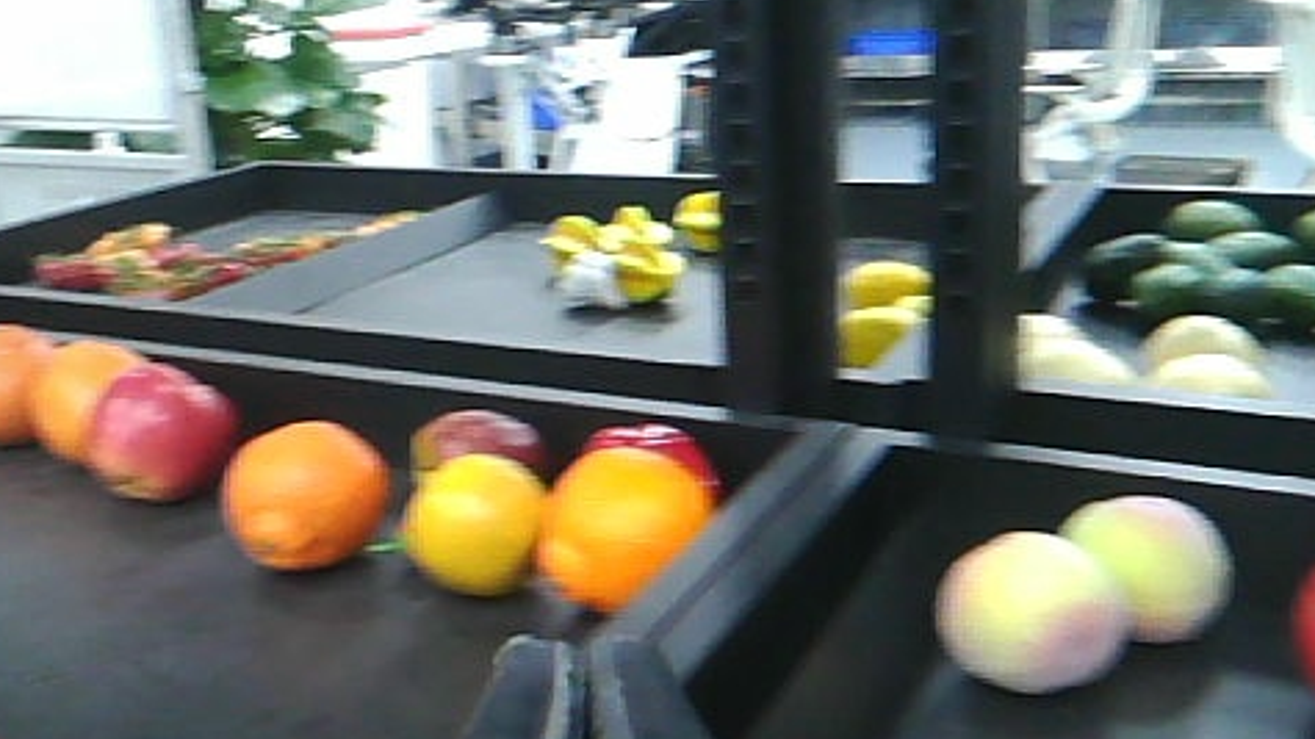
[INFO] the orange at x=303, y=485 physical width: 9.9 centimeters
